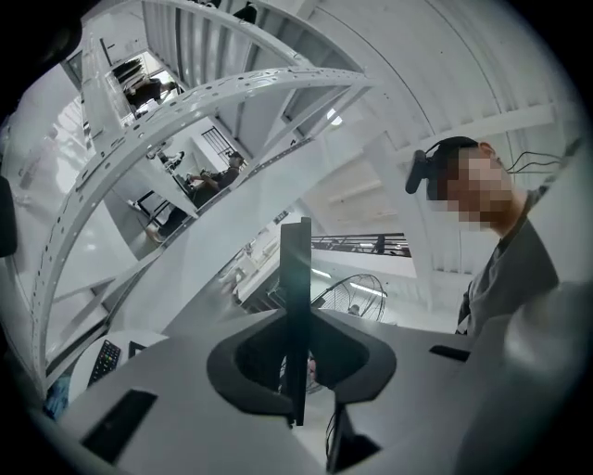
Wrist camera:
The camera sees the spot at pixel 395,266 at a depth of 2.5m.
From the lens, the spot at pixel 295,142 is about 0.9m away.
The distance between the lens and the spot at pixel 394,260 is 2.6m.
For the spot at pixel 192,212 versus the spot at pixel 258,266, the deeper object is the spot at pixel 258,266.
